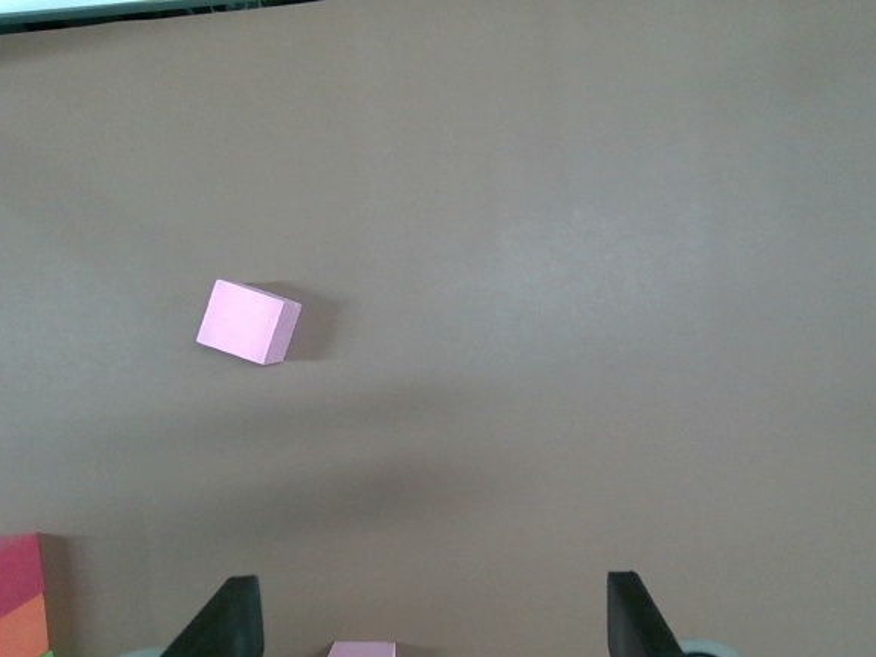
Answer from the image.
Side to side, the width of the pink cube seen at (250, 323) is about 3 inches.
From the viewpoint of this photo, the orange block seen at (17, 639) is 22 inches away.
